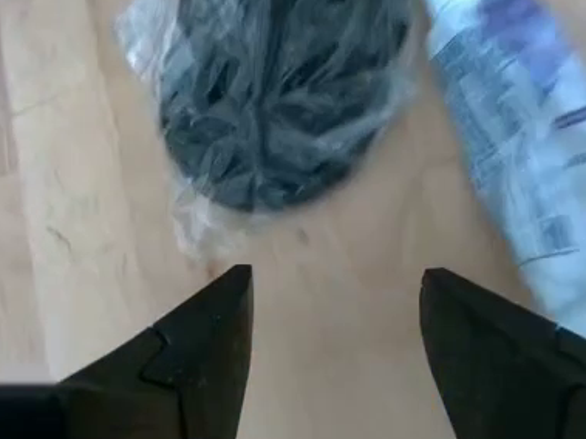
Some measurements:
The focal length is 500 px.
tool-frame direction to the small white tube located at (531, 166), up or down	up
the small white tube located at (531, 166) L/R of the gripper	right
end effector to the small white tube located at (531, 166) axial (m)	0.012
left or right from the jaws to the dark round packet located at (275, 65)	left
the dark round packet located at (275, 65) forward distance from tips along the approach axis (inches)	2.0
